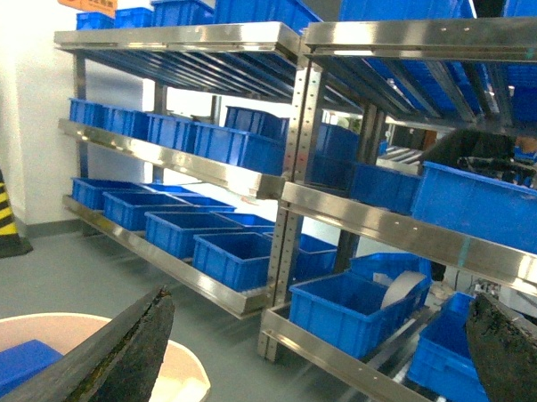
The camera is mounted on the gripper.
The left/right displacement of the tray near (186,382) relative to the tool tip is 3.7in left.
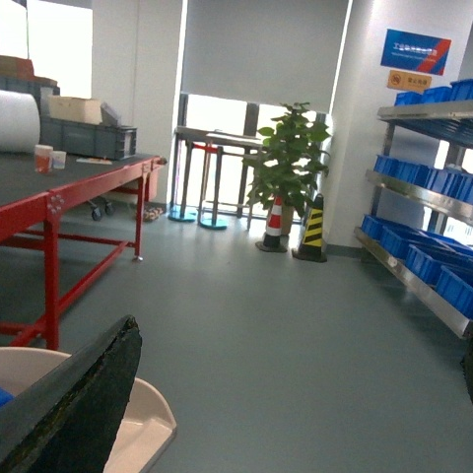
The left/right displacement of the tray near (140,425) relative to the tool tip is 4.3in left.
